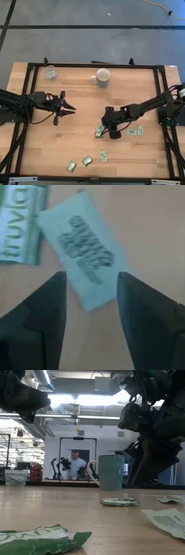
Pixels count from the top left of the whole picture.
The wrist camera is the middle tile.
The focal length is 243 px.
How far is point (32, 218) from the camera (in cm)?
13.8
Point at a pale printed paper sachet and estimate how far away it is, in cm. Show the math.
Pixel: (85, 249)
Opposite edges: (61, 202), (113, 298)
Size in pixels = √((113 - 61)² + (298 - 202)²) = 109 px
Physical size ≈ 6.2 cm
Distance = focal length · physical size / size in pixels = 243 · 6.2 / 109 = 13.8 cm
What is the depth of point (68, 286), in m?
0.13
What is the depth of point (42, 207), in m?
0.14
